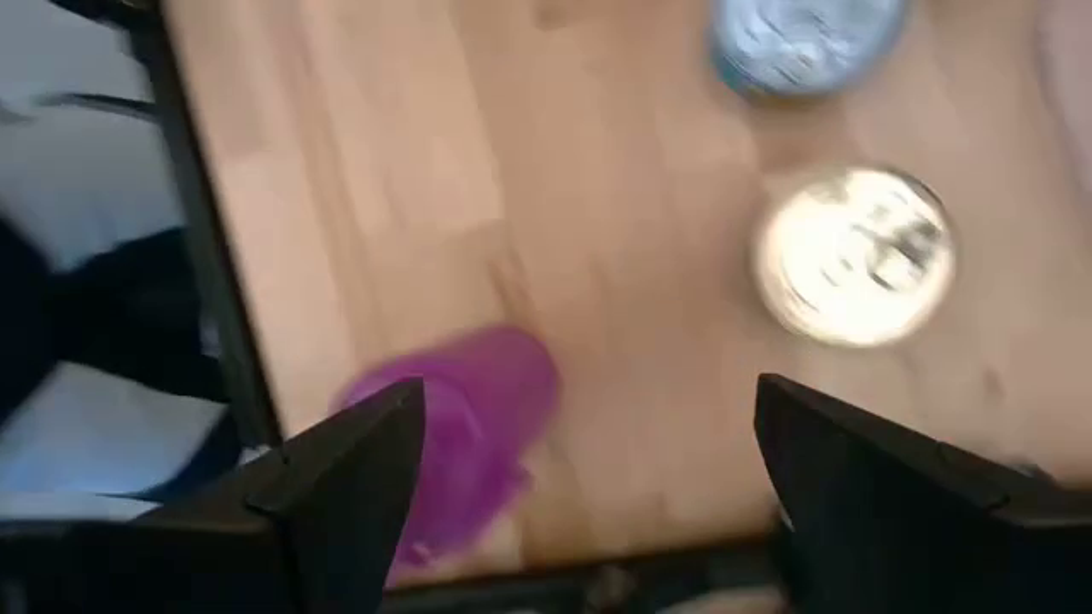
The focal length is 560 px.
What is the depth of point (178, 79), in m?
0.368
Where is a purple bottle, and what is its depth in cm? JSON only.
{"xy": [454, 425], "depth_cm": 19.1}
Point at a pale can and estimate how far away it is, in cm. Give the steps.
Position in the image: (853, 256)
Edges: (853, 167), (853, 347)
Apparent size = 347 - 167 = 180 px
True size ≈ 8.1 cm
Distance from the camera = focal length * true size / apparent size = 560 * 8.1 / 180 = 25.2 cm
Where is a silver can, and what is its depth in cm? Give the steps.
Position in the image: (802, 34)
Edges: (717, 47), (889, 47)
Apparent size = 889 - 717 = 172 px
True size ≈ 7.7 cm
Distance from the camera = focal length * true size / apparent size = 560 * 7.7 / 172 = 25.1 cm
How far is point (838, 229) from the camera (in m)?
0.251
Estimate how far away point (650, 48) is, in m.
0.301
